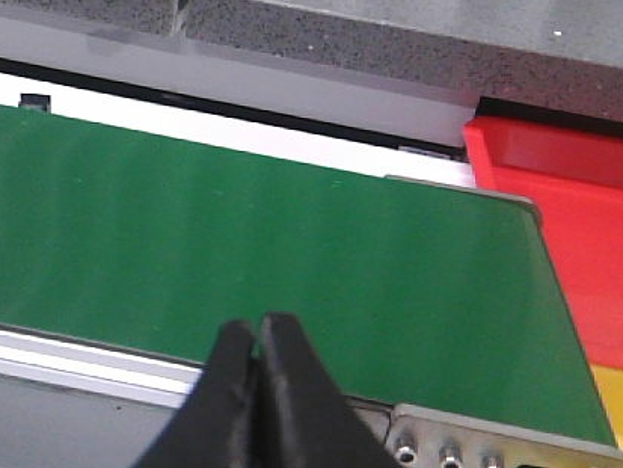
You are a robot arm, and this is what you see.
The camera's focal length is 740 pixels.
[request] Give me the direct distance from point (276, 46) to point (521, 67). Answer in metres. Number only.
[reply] 0.165
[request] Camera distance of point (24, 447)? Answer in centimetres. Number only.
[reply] 27.6
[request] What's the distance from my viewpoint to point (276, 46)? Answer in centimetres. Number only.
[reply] 51.1
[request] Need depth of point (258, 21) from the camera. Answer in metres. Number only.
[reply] 0.502
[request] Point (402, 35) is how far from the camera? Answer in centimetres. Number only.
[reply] 49.9
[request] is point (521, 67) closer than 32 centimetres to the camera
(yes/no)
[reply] no
